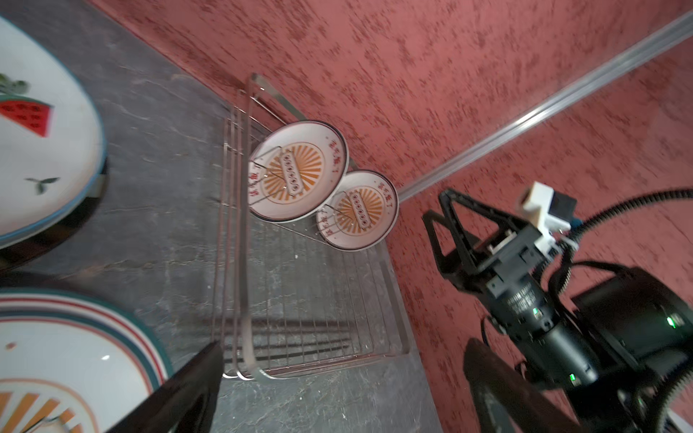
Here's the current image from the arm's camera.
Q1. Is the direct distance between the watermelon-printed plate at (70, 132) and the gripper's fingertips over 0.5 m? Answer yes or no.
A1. No

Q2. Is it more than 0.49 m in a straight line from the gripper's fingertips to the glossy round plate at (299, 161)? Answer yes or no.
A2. No

